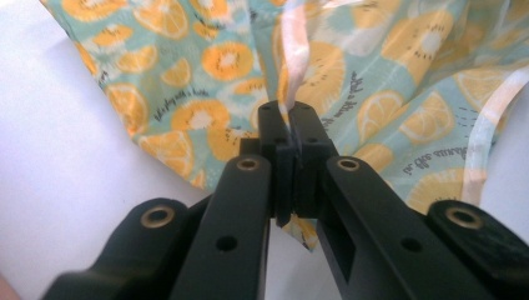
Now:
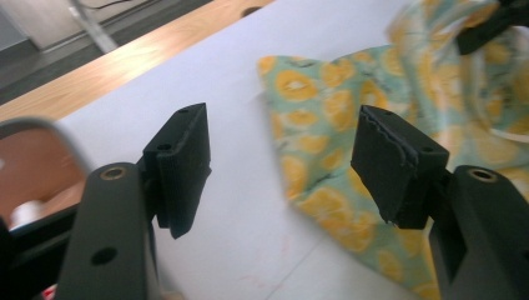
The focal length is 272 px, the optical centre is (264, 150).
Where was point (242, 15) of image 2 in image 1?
out of view
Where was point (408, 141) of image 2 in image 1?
on the gripper
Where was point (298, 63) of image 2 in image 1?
out of view
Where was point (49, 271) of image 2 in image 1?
on the gripper
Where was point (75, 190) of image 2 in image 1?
out of view
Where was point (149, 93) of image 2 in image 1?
out of view
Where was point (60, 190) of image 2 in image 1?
out of view
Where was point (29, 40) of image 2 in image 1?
out of view
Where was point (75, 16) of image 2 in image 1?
out of view
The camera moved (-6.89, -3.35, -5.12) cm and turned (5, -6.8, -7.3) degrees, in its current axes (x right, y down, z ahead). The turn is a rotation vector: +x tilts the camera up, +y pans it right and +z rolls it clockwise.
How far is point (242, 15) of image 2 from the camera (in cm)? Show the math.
Match in image 1: out of view, so can't triangulate
Estimated depth: about 45.5 cm
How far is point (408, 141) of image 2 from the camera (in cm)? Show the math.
Match in image 1: it moves with the camera, so can't triangulate
Estimated depth: about 8.3 cm
